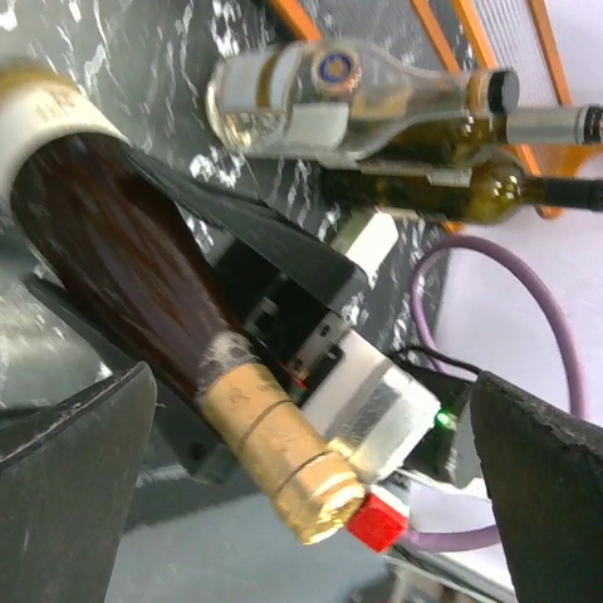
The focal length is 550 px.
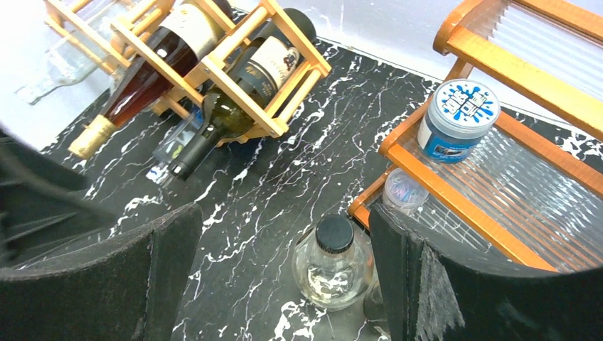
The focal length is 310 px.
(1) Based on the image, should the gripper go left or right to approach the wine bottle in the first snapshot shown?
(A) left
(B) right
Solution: A
